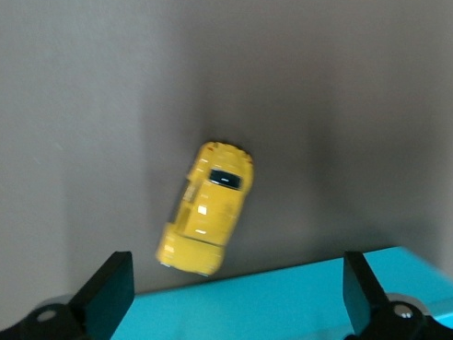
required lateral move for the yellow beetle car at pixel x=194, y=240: left
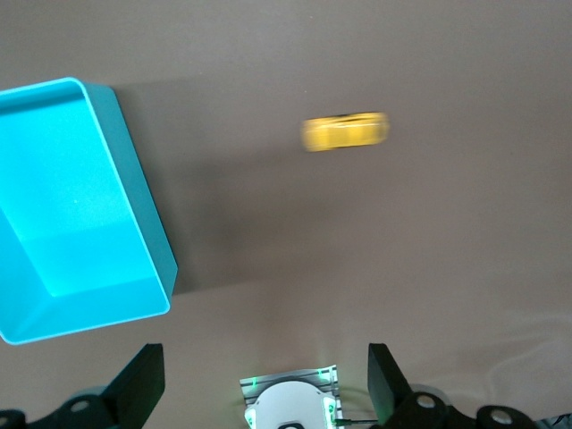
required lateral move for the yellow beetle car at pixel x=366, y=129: right
